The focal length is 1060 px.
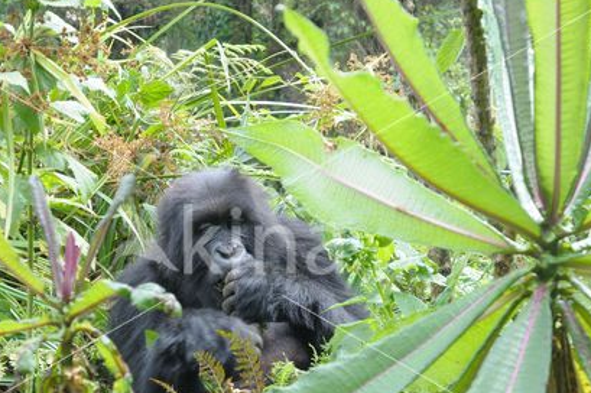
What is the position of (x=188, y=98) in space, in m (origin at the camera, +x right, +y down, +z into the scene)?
(-0.48, -0.44, 4.78)

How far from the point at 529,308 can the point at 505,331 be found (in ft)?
0.14

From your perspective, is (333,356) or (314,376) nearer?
(314,376)

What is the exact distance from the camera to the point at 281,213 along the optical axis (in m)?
4.00

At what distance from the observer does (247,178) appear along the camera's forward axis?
3880 millimetres

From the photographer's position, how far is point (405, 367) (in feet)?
3.78

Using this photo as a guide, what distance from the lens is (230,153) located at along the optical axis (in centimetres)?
419

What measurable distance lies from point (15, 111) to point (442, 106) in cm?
146

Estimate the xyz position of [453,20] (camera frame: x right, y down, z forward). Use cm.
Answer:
(145, -162, 1000)

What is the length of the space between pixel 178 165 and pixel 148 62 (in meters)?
0.88

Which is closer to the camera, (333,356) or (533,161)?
(533,161)

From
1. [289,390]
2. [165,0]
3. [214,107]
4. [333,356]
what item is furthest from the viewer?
[165,0]

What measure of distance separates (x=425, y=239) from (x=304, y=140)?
0.19 metres

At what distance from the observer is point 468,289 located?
8.46ft

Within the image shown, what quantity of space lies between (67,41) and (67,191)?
1.36 metres

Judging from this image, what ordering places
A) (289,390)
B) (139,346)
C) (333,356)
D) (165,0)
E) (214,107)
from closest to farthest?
1. (289,390)
2. (333,356)
3. (139,346)
4. (214,107)
5. (165,0)

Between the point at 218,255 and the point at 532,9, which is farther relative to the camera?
the point at 218,255

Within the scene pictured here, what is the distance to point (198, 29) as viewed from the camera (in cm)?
1075

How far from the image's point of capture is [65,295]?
41.3 inches

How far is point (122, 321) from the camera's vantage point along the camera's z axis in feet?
12.1

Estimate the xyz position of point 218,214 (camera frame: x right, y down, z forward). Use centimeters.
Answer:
(-27, 6, 373)

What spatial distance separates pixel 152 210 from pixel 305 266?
669 millimetres

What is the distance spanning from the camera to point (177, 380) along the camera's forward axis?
3.42 metres
